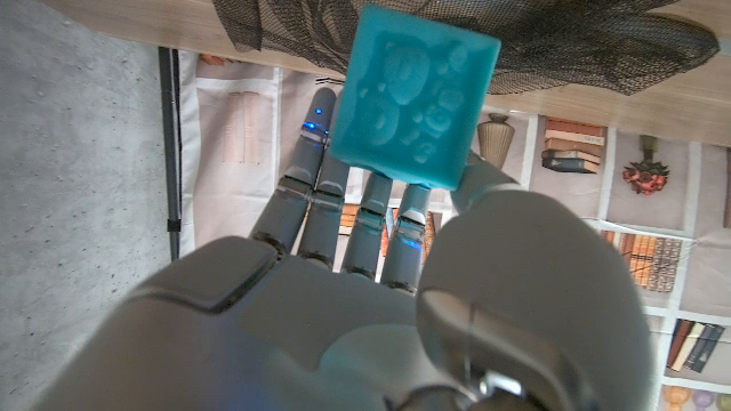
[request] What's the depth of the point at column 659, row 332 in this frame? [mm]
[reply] About 551 millimeters from the camera.
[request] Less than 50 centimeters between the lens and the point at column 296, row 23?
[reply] yes
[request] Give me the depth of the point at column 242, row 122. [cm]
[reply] Close to 52 centimeters.
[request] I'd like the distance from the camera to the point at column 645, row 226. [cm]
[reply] The camera is 53 centimeters from the point at column 645, row 226.
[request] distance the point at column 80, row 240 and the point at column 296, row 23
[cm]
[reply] Estimated: 55 centimeters.
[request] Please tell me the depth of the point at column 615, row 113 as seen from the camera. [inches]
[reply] Its depth is about 18 inches.
